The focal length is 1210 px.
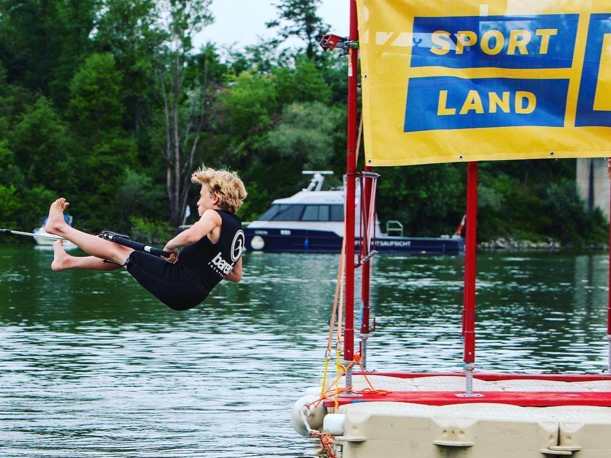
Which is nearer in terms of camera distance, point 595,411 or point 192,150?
point 595,411

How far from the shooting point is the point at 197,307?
25054mm

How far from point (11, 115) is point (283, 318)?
5812 centimetres

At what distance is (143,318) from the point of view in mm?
22864

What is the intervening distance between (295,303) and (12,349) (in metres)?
10.1

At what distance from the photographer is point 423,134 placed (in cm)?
902

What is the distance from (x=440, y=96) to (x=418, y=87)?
0.18m

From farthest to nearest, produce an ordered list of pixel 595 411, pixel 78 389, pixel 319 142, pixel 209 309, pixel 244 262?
pixel 319 142, pixel 244 262, pixel 209 309, pixel 78 389, pixel 595 411

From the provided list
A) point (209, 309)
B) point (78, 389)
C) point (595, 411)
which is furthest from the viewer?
point (209, 309)

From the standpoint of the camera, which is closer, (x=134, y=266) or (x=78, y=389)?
(x=134, y=266)

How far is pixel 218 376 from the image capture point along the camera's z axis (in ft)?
47.9

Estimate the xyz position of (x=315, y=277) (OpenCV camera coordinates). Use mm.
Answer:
(319, 1476, 36876)

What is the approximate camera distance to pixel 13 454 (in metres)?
9.76

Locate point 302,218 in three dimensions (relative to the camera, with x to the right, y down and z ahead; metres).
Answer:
(-0.15, -0.49, 56.87)

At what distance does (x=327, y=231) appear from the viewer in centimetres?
5600

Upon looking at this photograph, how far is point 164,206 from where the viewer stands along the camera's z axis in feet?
232

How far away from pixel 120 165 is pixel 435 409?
66.4 meters

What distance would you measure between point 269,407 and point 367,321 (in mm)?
1948

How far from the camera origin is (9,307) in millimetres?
24353

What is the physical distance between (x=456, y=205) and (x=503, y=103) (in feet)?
213

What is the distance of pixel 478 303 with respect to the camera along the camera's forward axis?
2722 cm

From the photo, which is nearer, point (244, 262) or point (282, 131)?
point (244, 262)

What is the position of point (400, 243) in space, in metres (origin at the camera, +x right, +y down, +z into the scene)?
(4.48, 0.68, 56.83)
